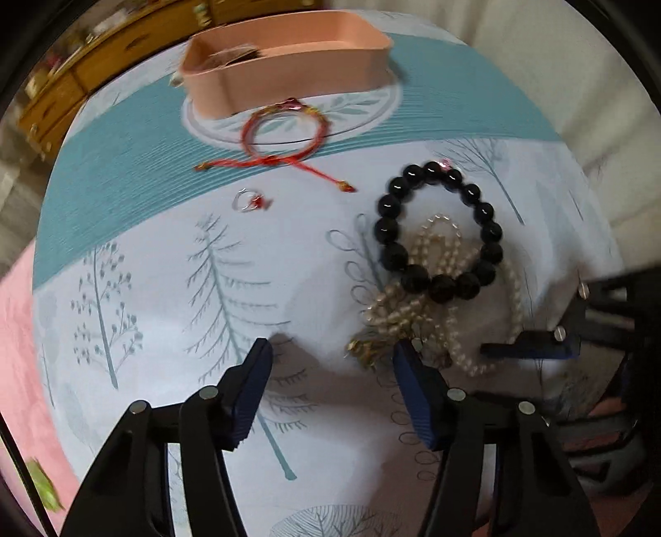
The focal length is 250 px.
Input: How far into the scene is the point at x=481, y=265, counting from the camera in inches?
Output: 4.9 inches.
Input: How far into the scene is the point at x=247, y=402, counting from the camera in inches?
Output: 3.2 inches.
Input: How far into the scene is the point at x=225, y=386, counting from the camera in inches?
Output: 3.2 inches.
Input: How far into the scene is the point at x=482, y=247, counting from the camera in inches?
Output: 5.2 inches.
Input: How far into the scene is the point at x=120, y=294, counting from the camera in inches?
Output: 5.0 inches.
